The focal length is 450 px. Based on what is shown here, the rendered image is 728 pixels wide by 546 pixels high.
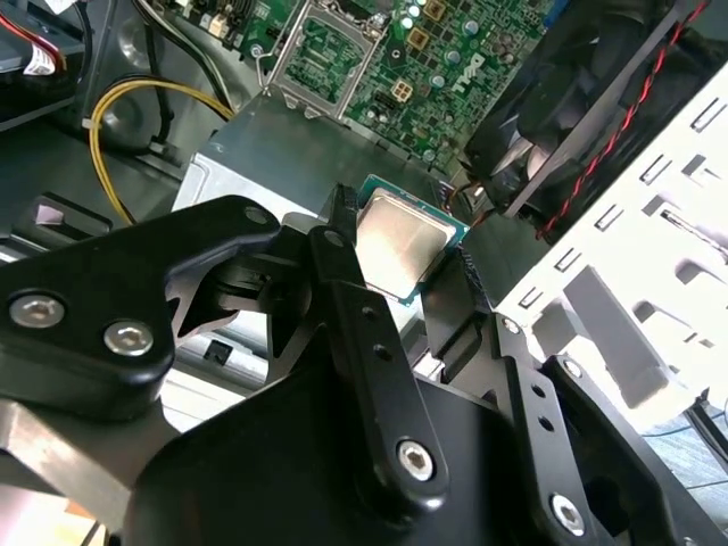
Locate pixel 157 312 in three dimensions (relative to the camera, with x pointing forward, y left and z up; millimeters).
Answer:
(71, 33, -7)

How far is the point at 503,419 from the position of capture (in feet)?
0.288

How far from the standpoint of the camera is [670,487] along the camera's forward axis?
0.086 meters

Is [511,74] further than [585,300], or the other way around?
[585,300]

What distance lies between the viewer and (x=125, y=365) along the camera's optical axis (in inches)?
2.41

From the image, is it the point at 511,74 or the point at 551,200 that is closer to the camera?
the point at 551,200

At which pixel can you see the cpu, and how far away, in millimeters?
(404, 240), 148 millimeters

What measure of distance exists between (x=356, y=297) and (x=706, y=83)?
144 mm

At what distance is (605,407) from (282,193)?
0.138m

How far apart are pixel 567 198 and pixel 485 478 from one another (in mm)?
136

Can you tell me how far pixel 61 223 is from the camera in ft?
0.650

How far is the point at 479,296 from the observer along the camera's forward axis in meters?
0.131

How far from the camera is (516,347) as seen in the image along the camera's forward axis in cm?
11.2

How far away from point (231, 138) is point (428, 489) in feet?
0.592

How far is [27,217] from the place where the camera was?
0.193m

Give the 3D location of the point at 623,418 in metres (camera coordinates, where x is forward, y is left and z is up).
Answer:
(0.101, -0.059, -0.033)

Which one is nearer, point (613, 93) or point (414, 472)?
point (414, 472)

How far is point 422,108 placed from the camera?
0.301 meters
